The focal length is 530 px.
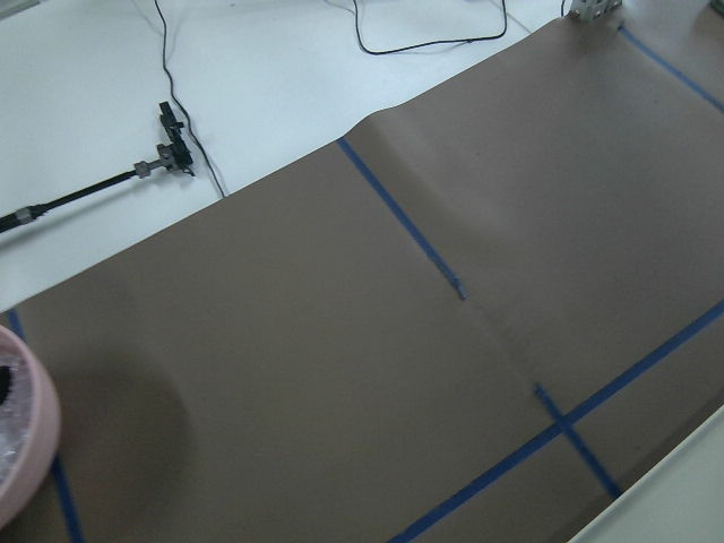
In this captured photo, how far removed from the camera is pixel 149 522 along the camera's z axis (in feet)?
1.526

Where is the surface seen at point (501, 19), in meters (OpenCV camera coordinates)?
(0.183, -0.335, 0.691)

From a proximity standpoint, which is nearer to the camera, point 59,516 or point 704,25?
point 59,516

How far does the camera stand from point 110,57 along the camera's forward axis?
0.740 metres

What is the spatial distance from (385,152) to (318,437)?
32.7 centimetres

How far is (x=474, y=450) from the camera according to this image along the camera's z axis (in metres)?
0.463

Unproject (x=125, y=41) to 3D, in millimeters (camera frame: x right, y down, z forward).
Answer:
(-340, -335, 752)

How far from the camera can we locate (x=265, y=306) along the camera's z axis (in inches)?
21.44

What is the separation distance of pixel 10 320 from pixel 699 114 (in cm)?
78.6

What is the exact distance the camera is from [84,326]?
1.821 ft

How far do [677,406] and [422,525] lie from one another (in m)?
0.244

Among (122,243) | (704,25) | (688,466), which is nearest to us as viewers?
(688,466)

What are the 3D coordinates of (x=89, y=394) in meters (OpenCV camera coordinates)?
(-0.270, 0.118, 0.520)

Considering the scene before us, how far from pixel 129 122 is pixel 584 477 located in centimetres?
65.5

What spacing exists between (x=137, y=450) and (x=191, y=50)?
53.7 cm

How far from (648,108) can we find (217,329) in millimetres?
540

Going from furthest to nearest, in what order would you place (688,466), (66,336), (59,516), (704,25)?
(704,25) → (66,336) → (59,516) → (688,466)

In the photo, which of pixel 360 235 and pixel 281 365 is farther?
pixel 360 235

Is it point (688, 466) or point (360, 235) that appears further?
point (360, 235)

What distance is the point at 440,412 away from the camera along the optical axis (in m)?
0.480

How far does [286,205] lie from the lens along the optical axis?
1.957 ft

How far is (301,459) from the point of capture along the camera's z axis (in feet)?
1.562

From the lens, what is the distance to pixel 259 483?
47.1cm
